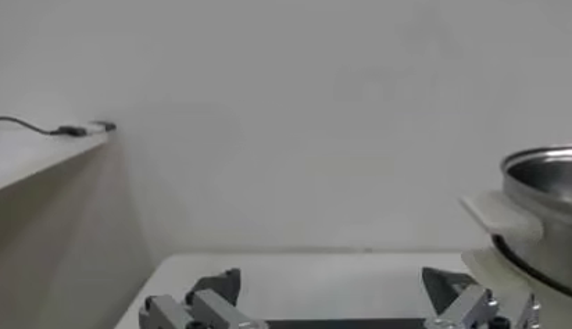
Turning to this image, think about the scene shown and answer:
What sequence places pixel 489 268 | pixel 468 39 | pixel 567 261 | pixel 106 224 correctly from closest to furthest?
1. pixel 567 261
2. pixel 489 268
3. pixel 468 39
4. pixel 106 224

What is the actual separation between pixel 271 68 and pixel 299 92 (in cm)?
5.6

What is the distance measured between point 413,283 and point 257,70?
1.303 ft

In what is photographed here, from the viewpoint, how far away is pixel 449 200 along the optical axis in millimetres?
737

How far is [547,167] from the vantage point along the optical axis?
49.2 cm

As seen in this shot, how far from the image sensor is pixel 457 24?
665 mm

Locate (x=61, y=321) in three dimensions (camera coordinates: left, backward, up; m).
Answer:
(0.406, -0.842, -0.285)

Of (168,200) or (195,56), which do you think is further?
(168,200)

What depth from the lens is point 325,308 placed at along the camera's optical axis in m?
0.60

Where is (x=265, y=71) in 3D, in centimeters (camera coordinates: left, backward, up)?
(3.0, -70.7, 14.3)

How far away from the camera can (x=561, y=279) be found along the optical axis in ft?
1.12

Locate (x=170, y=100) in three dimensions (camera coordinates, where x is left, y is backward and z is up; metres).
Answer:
(0.182, -0.731, 0.100)

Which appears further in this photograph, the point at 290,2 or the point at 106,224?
the point at 106,224

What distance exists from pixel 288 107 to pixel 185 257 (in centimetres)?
29.9

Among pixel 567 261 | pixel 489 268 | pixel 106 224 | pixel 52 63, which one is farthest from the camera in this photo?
pixel 106 224

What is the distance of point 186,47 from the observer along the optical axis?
27.83 inches

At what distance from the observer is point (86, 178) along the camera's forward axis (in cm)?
77.4

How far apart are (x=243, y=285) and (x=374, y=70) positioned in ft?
1.24

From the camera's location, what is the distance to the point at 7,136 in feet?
2.28

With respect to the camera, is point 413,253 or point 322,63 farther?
point 413,253

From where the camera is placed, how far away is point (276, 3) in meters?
0.68

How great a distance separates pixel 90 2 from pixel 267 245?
0.47 meters

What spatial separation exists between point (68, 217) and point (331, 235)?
44.8cm
